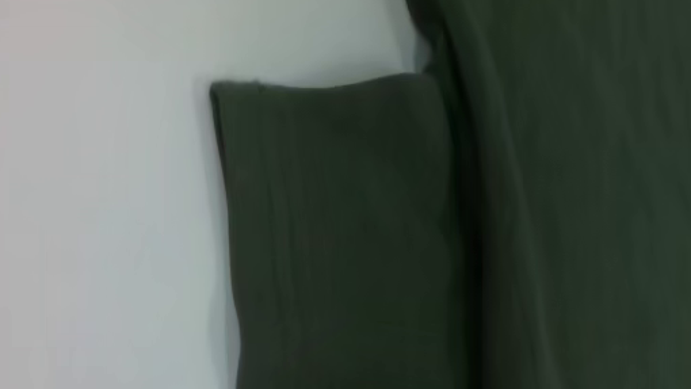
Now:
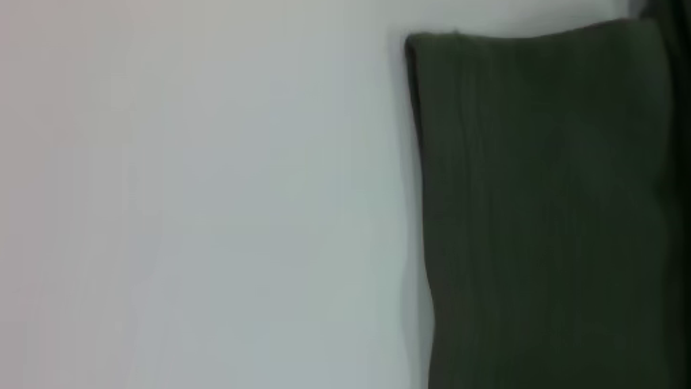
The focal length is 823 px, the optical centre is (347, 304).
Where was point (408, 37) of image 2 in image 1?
[212, 85]
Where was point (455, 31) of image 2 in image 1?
[256, 81]
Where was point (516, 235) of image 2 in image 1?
[315, 261]
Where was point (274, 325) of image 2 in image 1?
[85, 347]
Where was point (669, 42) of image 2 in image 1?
[448, 94]
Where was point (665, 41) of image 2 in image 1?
[444, 93]
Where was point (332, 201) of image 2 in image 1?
[142, 232]
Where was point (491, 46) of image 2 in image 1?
[289, 95]
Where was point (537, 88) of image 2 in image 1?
[332, 133]
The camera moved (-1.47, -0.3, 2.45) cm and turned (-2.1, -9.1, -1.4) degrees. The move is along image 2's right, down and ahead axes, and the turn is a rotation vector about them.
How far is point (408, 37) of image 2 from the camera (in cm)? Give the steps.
In image 1: (212, 85)
Lens distortion: small
With the camera's turn undone = (212, 85) rotated by (2.1, 9.1, 1.4) degrees = (349, 54)
Disparity in x = 349 − 408 = -59 px
Pixels from centre = 349 − 347 = 2 px
Depth = (focal length × move right − pixels from centre × move ahead) / disparity = (823 × (-1.47) − 2 × 2.45) / (-59) = (-1209.81 − 4.9) / (-59) = -1214.71 / (-59) = 20.6 cm
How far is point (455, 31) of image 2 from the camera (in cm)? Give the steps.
In image 1: (256, 81)
Lens distortion: small
With the camera's turn undone = (256, 81) rotated by (2.1, 9.1, 1.4) degrees = (393, 49)
Disparity in x = 393 − 455 = -62 px
Pixels from centre = 393 − 347 = 46 px
Depth = (focal length × move right − pixels from centre × move ahead) / disparity = (823 × (-1.47) − 46 × 2.45) / (-62) = (-1209.81 − 112.7) / (-62) = -1322.51 / (-62) = 21.3 cm
